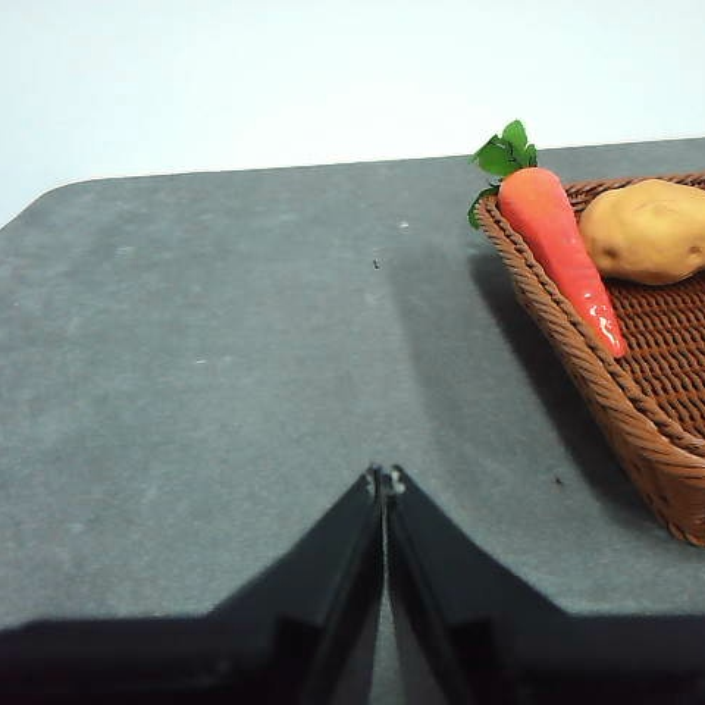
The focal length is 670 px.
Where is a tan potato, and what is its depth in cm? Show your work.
Location: (652, 231)
Edges: (641, 183), (670, 283)
Size in the image = sqrt((670 - 641)^2 + (283 - 183)^2) = 104 px
True size: about 6.5 cm
Depth = focal length * true size / size in the image = 670 * 6.5 / 104 = 41.9 cm
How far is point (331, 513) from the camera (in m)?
0.107
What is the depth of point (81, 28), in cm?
64.1
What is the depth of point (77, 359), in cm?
40.0
